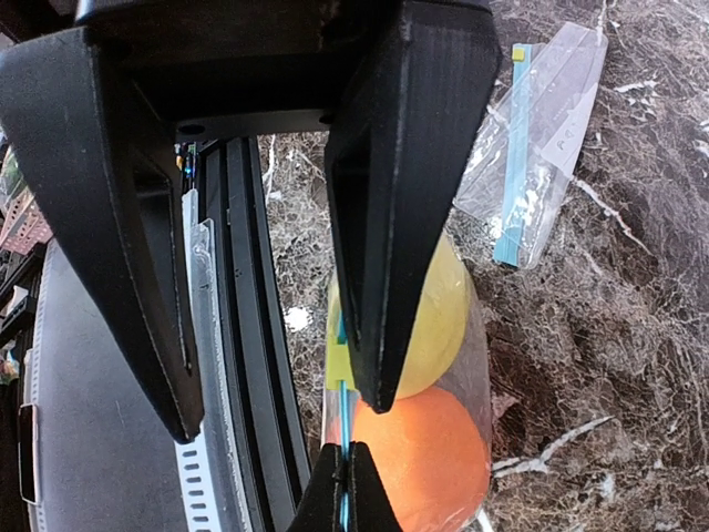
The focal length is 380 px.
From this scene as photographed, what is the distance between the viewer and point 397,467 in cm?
11.3

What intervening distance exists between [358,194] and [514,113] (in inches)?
8.12

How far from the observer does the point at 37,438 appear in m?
0.380

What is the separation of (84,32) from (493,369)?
218 mm

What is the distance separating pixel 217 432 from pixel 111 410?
0.161m

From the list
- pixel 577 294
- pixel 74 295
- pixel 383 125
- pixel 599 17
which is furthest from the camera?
pixel 74 295

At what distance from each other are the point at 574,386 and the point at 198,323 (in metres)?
0.280

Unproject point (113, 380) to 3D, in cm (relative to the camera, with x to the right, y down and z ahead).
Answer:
(-24.1, 11.9, 33.4)

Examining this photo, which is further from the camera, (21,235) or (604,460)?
(21,235)

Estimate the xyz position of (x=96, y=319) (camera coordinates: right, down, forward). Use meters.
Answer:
(-0.295, 0.063, 0.385)

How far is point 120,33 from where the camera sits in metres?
0.044

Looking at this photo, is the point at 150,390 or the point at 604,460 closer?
the point at 150,390

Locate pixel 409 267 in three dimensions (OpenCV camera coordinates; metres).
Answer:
(0.011, 0.000, 0.063)

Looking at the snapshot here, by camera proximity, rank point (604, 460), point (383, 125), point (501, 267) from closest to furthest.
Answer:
1. point (383, 125)
2. point (604, 460)
3. point (501, 267)

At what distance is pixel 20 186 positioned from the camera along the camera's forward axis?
20.64 inches

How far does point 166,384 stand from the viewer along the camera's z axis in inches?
2.41

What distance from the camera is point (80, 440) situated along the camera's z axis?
33.3 cm

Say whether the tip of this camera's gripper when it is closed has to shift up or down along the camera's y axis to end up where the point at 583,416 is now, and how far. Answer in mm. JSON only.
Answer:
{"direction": "down", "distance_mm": 27}

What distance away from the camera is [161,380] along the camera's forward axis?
0.061m

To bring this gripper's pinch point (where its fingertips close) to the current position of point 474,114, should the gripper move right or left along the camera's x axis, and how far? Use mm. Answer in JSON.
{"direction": "right", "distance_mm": 20}

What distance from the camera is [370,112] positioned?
6.3cm

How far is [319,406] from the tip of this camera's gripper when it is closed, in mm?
146

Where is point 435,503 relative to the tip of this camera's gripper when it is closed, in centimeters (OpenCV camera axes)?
(3.1, 3.0, 1.8)

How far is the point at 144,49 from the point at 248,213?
11.00 inches

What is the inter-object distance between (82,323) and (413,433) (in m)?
0.453

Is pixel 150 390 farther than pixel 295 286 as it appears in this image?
No

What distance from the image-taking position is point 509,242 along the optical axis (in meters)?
0.209
